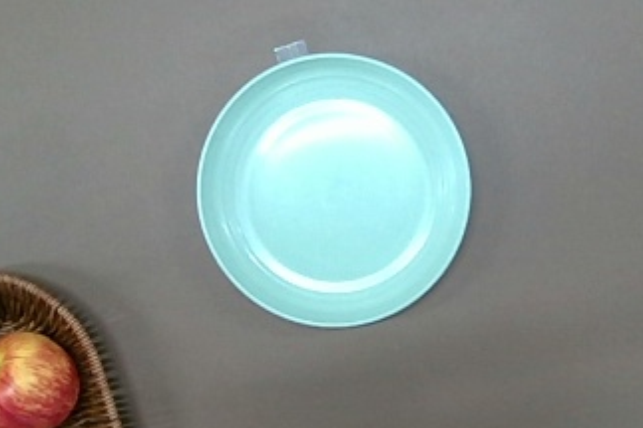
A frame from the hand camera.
The pale mint-green plate @ (x=333, y=168) has a width of 19.6 cm.
The distance between the camera and the red apple @ (x=18, y=393) comes out to 53.1 cm.
